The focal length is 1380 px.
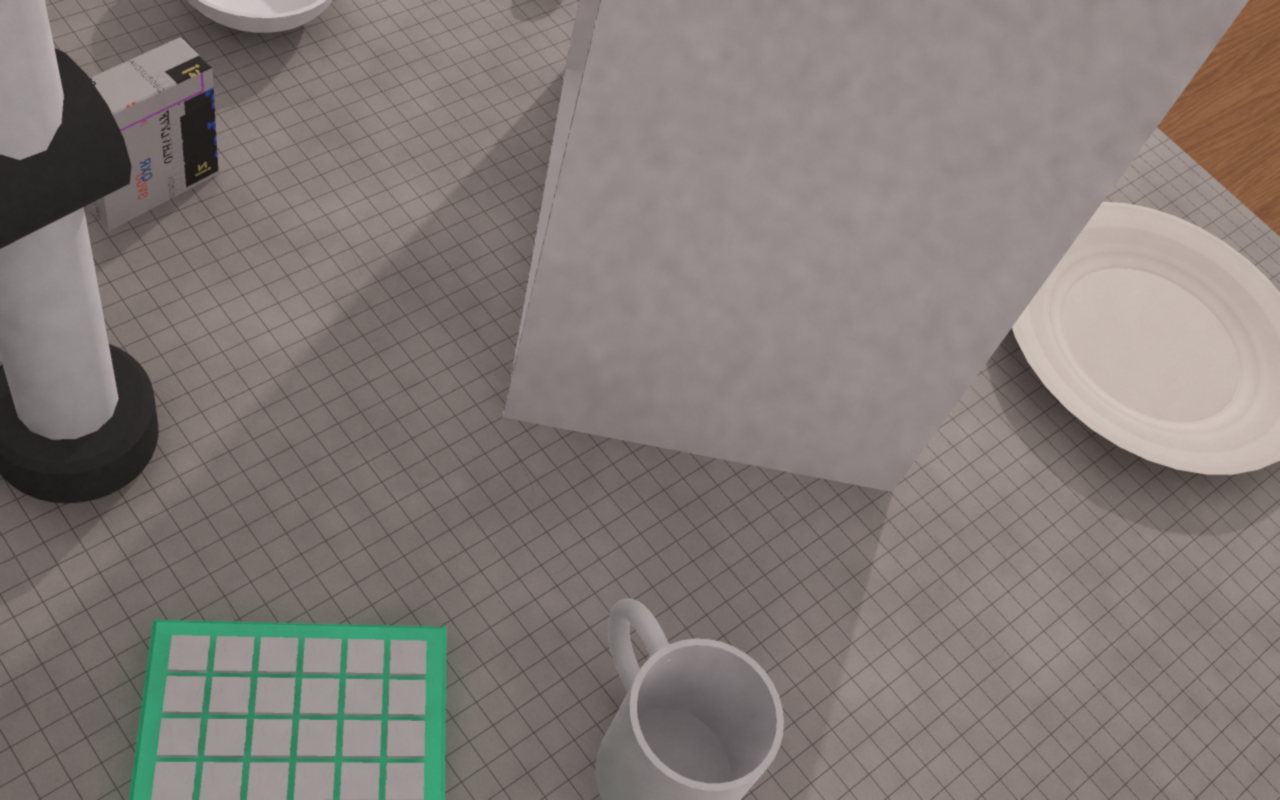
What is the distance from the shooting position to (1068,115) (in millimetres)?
523

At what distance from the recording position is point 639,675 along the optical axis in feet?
1.894

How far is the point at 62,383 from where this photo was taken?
593 mm

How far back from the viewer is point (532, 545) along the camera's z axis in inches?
27.11

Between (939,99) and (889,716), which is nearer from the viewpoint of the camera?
(939,99)

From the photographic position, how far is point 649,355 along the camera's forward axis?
67.1 cm

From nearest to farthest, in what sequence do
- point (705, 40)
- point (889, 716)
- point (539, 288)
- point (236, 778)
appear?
1. point (705, 40)
2. point (236, 778)
3. point (539, 288)
4. point (889, 716)

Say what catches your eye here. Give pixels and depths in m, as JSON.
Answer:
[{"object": "plate", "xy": [1161, 342], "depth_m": 0.852}]

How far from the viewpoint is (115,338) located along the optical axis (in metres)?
0.704

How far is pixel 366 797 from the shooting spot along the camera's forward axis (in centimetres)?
58.7

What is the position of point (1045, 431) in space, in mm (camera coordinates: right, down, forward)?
(235, 18, 799)

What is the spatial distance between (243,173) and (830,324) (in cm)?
35.5

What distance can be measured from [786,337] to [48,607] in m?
0.358

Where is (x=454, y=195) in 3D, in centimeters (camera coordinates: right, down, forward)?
(-10.8, -11.9, 80.4)

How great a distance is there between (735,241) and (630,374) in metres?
0.113

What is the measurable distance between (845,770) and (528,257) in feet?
1.088

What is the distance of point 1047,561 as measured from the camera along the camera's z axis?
74.9cm
